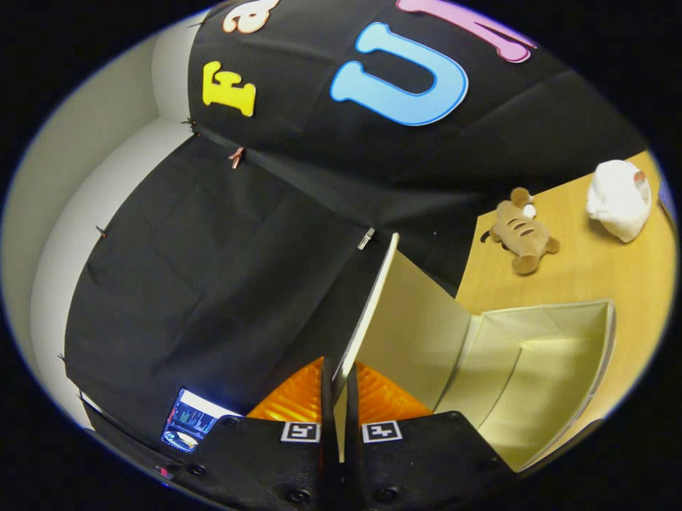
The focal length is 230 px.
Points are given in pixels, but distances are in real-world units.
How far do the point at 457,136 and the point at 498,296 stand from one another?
48.2cm

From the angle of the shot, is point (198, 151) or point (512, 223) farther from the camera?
point (198, 151)

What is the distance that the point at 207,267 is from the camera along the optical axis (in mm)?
808

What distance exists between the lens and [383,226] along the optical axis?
96.4 cm

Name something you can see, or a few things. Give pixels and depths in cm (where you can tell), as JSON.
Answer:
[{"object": "wooden table", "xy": [591, 270]}, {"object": "small brown plush toy", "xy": [523, 231], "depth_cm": 39.5}, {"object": "cream storage box", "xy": [541, 368]}, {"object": "small lit screen", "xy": [190, 419]}]

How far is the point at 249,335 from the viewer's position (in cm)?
76.9

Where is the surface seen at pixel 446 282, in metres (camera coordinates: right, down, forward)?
(0.451, 0.127, 0.920)

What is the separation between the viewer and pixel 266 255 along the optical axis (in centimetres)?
87.0

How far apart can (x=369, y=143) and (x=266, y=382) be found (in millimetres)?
1034

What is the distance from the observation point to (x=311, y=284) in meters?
0.877

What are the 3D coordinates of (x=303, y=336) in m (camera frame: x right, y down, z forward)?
(-0.139, 0.345, 0.809)

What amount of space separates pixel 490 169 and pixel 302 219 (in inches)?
28.87

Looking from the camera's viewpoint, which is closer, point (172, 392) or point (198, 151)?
point (172, 392)

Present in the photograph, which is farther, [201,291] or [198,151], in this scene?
[198,151]

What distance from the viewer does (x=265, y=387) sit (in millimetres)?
718

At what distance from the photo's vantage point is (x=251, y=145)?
0.906 metres

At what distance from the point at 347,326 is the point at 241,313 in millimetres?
405

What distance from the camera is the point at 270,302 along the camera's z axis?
82.3 cm
